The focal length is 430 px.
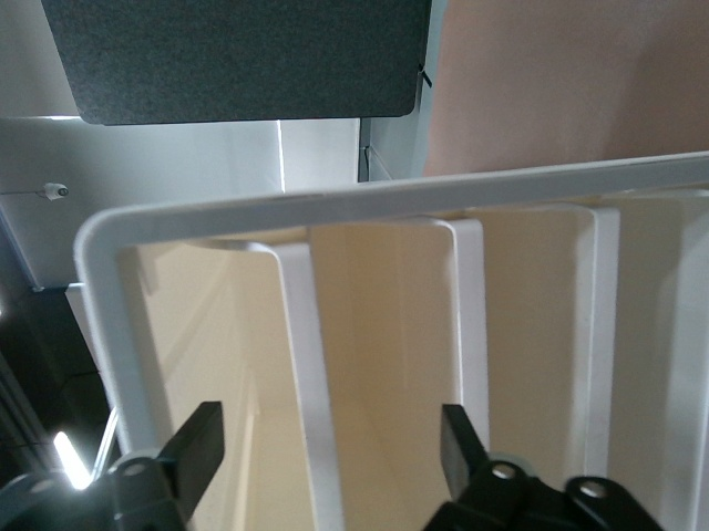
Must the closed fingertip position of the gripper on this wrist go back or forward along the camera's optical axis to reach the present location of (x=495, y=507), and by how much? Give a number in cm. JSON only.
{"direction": "back", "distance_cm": 7.0}

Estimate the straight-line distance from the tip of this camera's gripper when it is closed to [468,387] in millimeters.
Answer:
59

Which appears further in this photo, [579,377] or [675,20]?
[675,20]

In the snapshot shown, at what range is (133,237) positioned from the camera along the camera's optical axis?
0.14 metres

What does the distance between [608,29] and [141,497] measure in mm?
364

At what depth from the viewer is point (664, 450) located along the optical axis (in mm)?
244

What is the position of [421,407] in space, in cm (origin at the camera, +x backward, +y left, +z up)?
(-24.6, -3.6, -7.9)

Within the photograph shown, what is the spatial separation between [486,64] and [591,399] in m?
0.37

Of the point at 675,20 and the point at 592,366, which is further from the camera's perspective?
the point at 675,20

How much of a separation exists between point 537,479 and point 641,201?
0.15m

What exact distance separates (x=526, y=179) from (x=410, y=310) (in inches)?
4.38

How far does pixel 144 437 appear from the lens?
15.5cm

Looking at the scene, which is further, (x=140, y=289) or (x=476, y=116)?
(x=476, y=116)

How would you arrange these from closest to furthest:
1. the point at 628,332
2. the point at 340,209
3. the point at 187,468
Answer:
the point at 187,468, the point at 340,209, the point at 628,332

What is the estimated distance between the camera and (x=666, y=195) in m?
0.19

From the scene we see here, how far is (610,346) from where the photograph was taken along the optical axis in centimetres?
19.7

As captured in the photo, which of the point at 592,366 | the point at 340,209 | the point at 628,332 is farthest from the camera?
the point at 628,332

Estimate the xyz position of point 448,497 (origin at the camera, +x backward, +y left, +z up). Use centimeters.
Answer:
(-21.9, -4.6, -11.7)

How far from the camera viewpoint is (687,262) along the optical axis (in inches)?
8.57

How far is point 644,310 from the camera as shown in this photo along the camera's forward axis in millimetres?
229

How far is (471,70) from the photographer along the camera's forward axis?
1.590ft

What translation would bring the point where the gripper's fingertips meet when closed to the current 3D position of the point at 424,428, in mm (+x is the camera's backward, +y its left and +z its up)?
(-78, -48, -27)

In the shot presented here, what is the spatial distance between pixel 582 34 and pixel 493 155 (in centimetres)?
15.1

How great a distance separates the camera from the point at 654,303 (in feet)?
0.76

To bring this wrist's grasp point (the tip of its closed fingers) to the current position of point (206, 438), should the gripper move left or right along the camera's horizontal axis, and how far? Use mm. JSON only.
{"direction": "left", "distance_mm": 39}

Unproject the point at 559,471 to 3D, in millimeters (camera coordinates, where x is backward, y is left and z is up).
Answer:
(-224, -106, -106)

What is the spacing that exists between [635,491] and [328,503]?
19.6 centimetres
